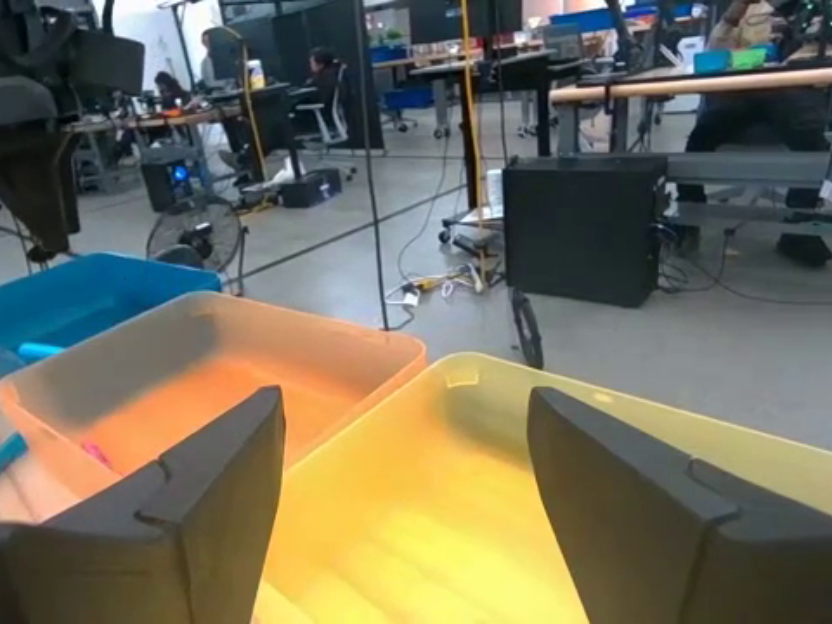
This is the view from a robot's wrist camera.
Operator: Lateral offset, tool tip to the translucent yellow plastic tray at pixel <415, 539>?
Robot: Right: 0.020 metres
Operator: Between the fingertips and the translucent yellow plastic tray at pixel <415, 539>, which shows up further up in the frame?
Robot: The fingertips
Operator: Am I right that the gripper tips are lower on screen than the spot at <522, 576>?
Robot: No
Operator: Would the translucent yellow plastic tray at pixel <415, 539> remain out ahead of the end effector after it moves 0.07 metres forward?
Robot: Yes
